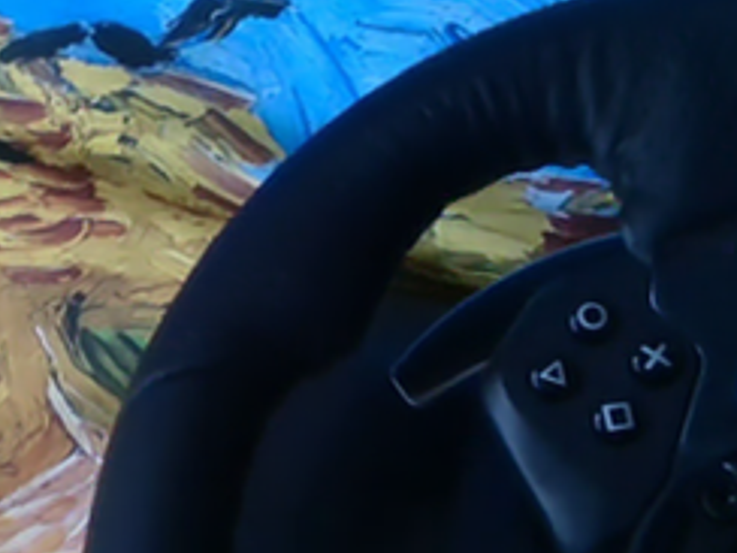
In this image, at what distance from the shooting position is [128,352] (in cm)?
45.2

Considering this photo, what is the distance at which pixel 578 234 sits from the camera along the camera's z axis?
0.394 meters

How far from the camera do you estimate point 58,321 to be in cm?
45.2

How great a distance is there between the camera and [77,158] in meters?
0.418

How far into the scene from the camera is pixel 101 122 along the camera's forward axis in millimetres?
407

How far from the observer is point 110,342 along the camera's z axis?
0.452 m

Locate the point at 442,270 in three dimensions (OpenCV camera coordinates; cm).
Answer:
(2.1, -0.2, 40.8)

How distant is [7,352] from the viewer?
1.520ft

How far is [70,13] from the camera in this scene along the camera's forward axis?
0.397m

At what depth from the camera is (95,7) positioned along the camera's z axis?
0.394m

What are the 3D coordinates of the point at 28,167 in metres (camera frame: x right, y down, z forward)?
(-0.108, -0.035, 0.427)

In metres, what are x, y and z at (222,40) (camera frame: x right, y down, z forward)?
(-0.042, -0.068, 0.392)
